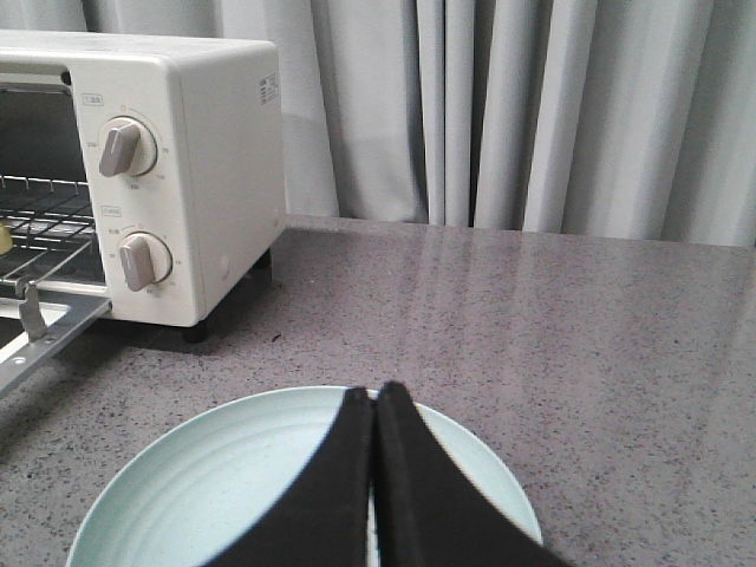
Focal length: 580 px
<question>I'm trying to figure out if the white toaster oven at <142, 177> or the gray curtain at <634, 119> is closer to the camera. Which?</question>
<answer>white toaster oven</answer>
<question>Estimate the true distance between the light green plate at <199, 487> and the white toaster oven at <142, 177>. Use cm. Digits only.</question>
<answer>19</answer>
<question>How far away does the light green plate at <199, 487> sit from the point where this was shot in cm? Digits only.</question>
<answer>30</answer>
